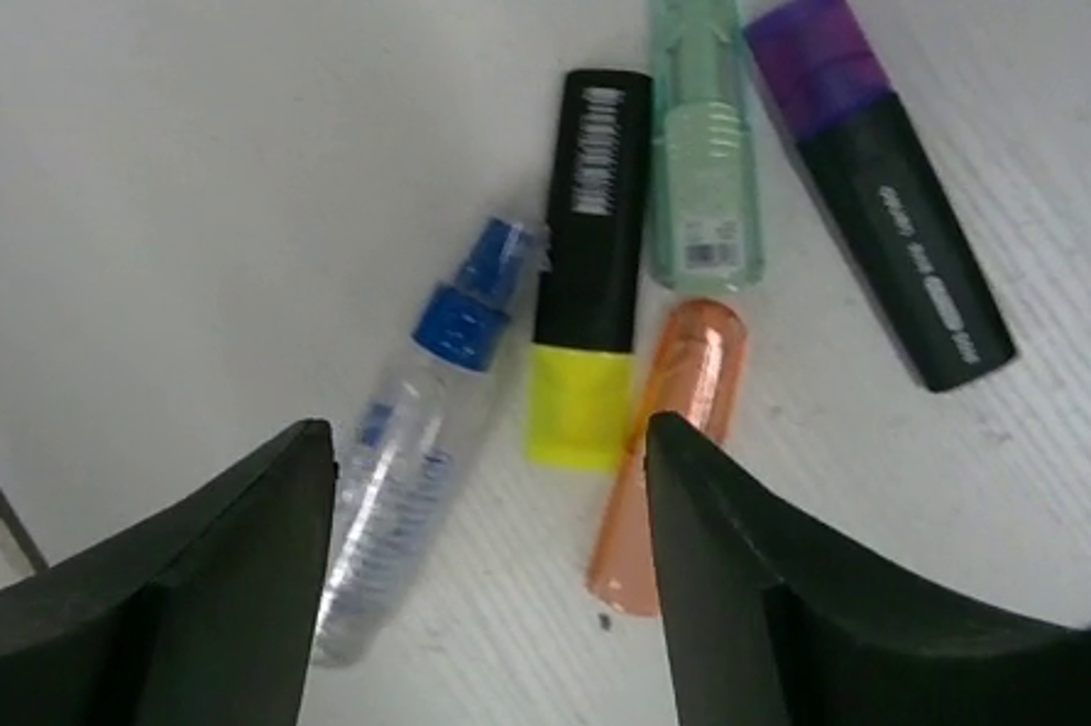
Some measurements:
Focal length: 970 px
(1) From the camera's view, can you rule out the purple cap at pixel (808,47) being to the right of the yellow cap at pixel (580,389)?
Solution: no
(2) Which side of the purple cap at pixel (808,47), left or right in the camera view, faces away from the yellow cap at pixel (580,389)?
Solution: right
